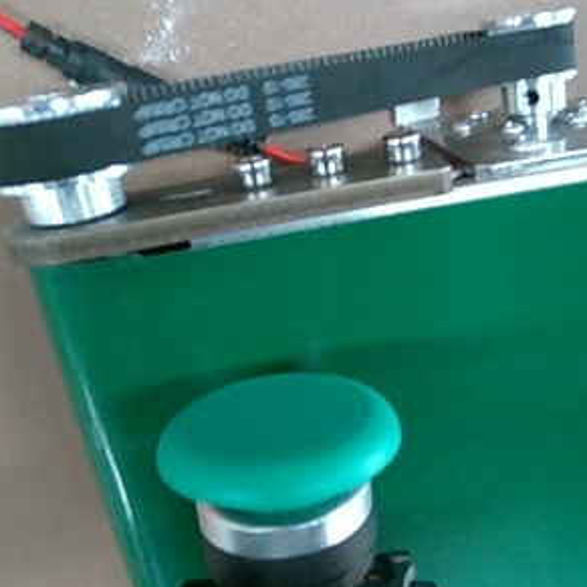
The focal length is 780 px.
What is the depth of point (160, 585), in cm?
17.1
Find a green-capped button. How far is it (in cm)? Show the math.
Location: (279, 442)
Opposite edges: (159, 458), (399, 428)
Span in the image = √((399 - 159)² + (458 - 428)²) = 242 px
Actual span ≈ 3.9 cm
Depth = focal length × actual span / span in the image = 780 × 3.9 / 242 = 12.6 cm
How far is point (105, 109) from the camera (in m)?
0.133
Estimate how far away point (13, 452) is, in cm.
22.3
